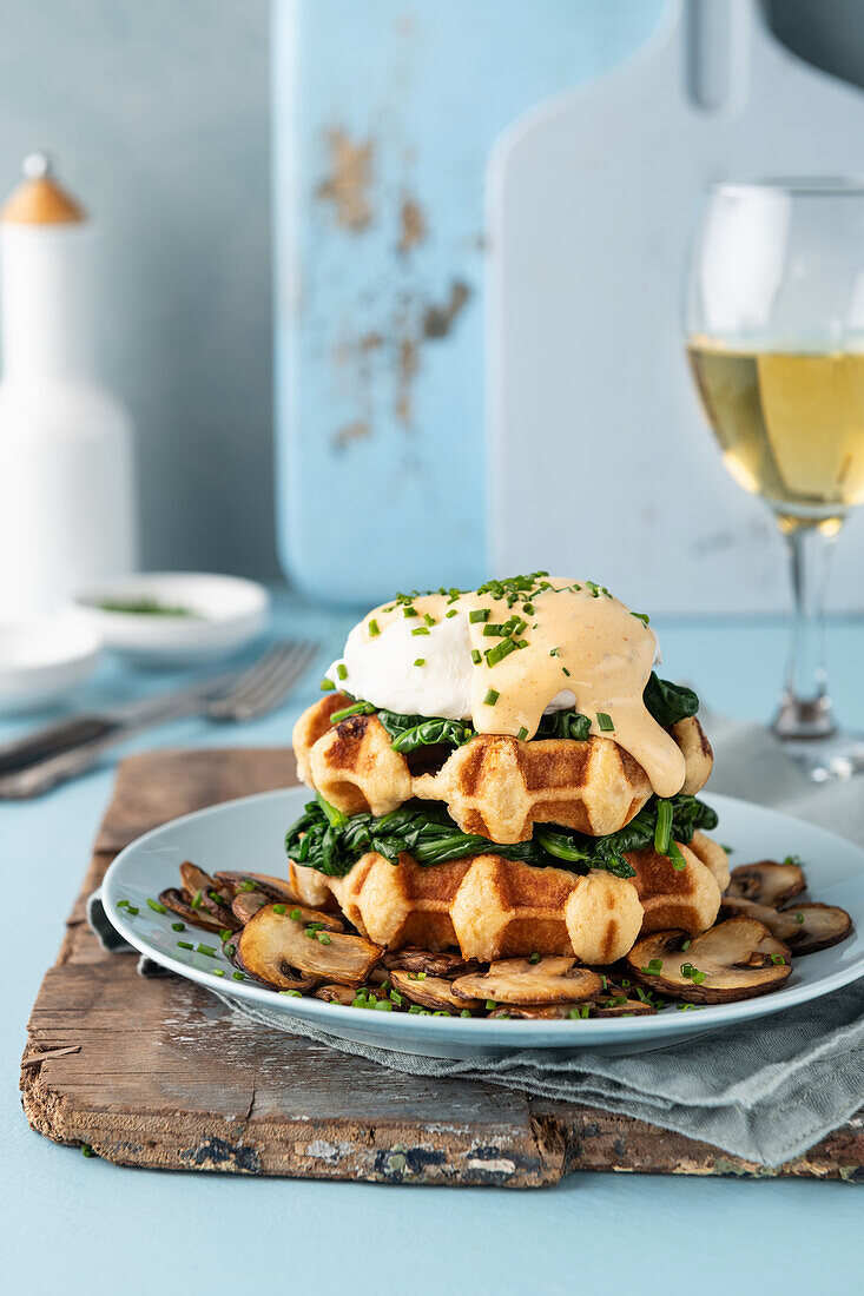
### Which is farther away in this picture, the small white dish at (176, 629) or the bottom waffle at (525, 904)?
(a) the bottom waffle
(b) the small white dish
b

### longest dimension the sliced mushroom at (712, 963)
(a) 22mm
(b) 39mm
b

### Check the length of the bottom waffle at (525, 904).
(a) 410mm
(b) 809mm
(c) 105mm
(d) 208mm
c

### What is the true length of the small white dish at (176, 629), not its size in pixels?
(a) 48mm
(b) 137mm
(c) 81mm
c

